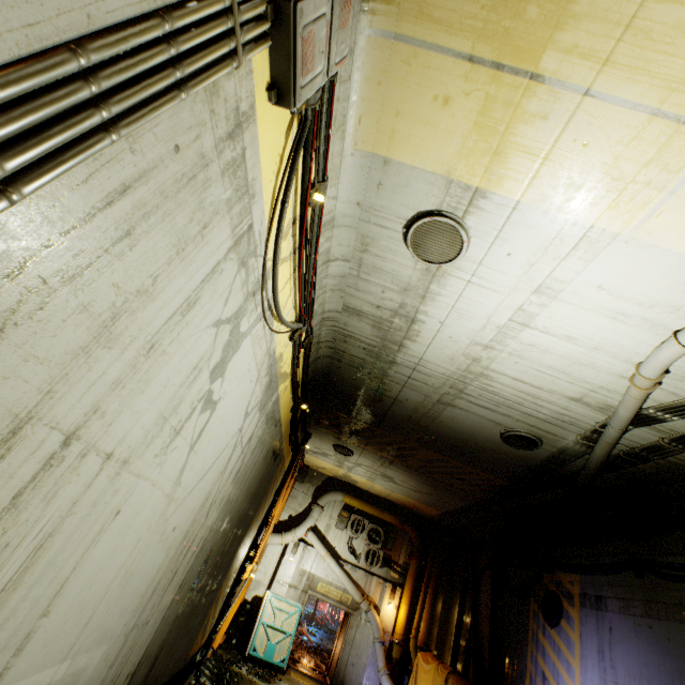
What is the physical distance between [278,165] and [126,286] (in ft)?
5.53

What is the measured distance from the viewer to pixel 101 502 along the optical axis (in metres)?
2.22

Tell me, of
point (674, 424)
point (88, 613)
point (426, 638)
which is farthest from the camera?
point (426, 638)

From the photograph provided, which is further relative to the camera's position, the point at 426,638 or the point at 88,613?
the point at 426,638

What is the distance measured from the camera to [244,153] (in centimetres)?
229

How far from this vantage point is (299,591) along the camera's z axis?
14.4 meters

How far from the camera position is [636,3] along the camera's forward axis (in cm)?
246

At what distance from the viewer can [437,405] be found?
7867mm

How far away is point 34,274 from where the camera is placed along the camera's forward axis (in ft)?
4.23

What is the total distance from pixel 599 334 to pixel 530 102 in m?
3.25

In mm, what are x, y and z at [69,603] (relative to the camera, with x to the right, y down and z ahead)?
(-1837, 1751, 2301)

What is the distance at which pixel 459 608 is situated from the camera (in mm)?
13297

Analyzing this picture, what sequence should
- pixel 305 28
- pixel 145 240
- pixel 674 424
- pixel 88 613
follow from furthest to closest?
pixel 674 424 > pixel 88 613 > pixel 305 28 > pixel 145 240

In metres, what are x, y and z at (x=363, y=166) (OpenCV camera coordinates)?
(0.25, -2.11, 4.11)

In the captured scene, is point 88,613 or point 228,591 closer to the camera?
point 88,613

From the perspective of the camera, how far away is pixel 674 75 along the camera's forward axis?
8.73 feet

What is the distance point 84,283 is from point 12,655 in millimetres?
2235

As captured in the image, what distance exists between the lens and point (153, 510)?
2990 millimetres

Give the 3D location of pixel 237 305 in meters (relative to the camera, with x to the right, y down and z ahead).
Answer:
(-0.94, -0.33, 3.05)

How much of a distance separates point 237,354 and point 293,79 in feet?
7.70

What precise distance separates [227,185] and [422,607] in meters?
16.6

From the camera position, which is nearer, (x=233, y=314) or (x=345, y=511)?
(x=233, y=314)

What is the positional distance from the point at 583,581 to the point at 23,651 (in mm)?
10993
